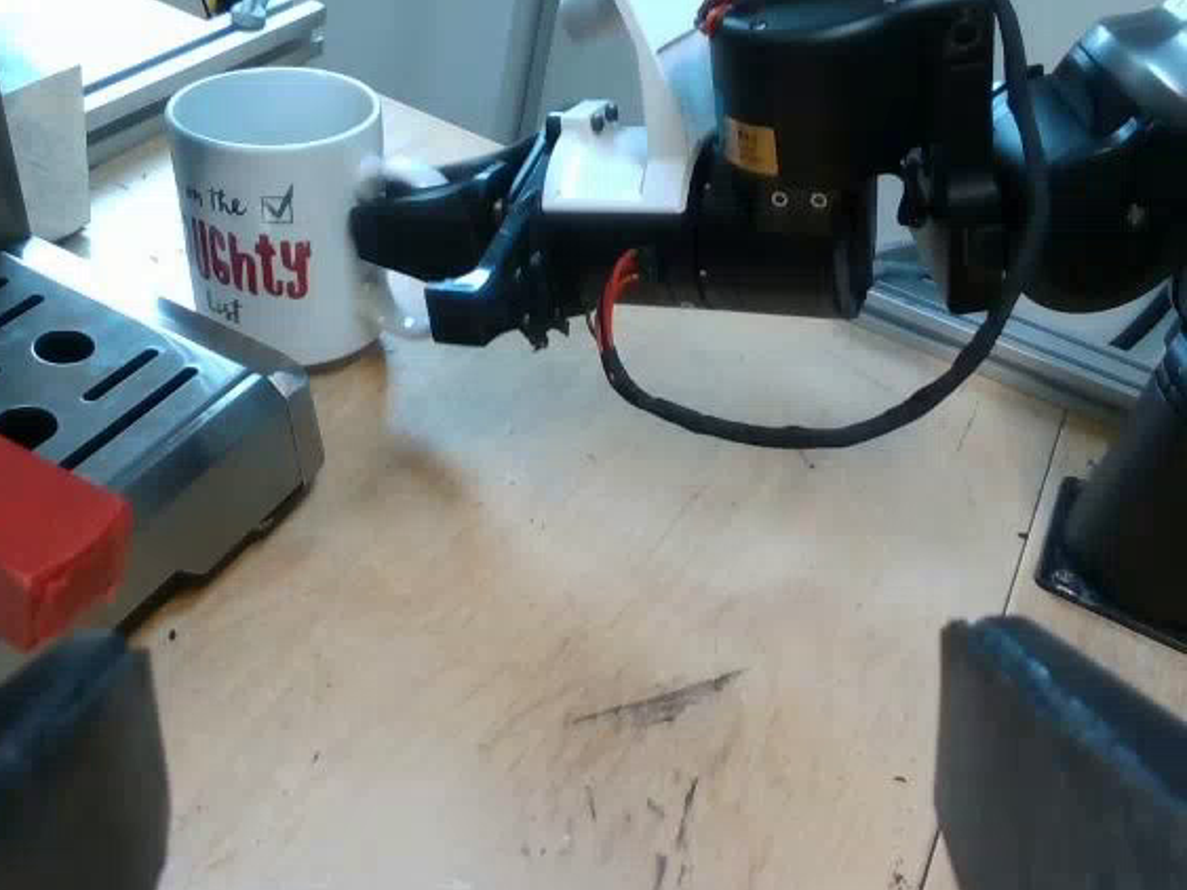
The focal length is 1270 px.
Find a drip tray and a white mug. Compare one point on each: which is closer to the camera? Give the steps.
Drip tray: pixel (125, 399), depth ≈ 40.9 cm
White mug: pixel (275, 241), depth ≈ 47.2 cm
Comparison: 40.9 < 47.2
Closer to the camera: drip tray
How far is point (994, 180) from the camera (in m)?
0.361
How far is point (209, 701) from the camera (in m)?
0.396
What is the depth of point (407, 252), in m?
0.470
